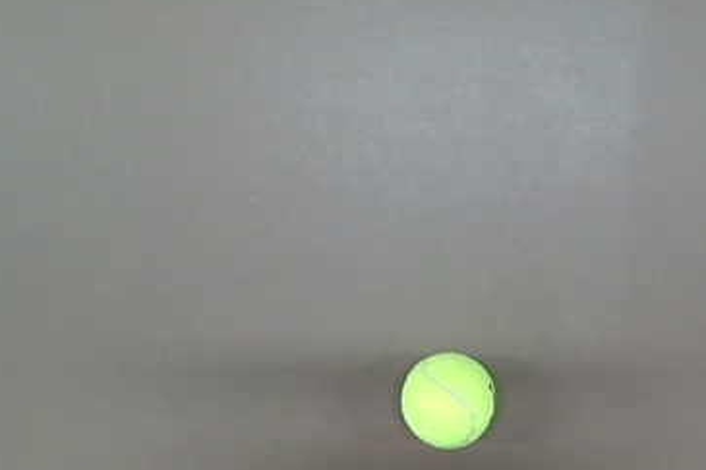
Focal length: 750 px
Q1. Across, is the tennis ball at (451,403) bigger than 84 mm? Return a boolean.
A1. False

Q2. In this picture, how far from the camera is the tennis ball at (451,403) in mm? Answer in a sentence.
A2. It's about 459 mm away.

